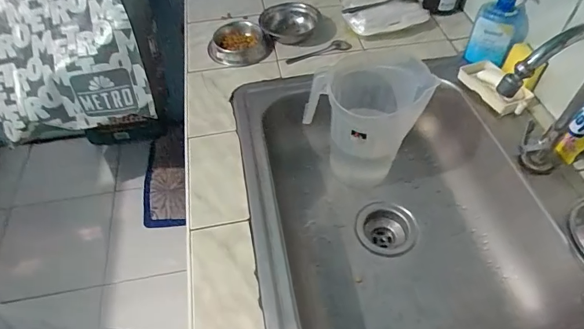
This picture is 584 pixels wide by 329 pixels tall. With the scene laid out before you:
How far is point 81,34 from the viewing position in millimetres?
1065

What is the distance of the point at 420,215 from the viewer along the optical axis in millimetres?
762

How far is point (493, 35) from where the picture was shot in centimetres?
78.6

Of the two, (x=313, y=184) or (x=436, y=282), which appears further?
(x=313, y=184)

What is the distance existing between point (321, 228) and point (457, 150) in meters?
0.323

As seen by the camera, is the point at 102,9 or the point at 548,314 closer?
the point at 548,314

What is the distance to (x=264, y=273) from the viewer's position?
0.577 metres

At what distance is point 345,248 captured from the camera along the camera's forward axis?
725 mm

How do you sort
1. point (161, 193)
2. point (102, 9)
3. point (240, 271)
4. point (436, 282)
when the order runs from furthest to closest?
point (161, 193), point (102, 9), point (436, 282), point (240, 271)

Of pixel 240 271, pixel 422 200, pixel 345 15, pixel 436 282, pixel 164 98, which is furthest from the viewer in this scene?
pixel 164 98

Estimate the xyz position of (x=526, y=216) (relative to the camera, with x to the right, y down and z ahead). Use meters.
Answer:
(0.398, 0.089, 0.679)

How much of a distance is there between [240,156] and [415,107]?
0.308 m

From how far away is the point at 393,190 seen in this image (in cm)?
79.9

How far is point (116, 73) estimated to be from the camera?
1084 millimetres

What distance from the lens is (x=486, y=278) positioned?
2.201ft

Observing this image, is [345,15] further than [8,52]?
No

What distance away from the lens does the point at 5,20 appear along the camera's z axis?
3.555ft

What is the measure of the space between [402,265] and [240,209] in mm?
302

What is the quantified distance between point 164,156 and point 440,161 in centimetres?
113.5

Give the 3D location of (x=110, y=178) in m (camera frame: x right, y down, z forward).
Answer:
(-0.717, 0.056, 1.589)

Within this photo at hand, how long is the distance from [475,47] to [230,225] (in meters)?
0.608

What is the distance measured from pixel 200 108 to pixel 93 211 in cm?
105.2

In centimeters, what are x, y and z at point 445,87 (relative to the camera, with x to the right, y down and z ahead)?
(31.3, -15.7, 81.6)
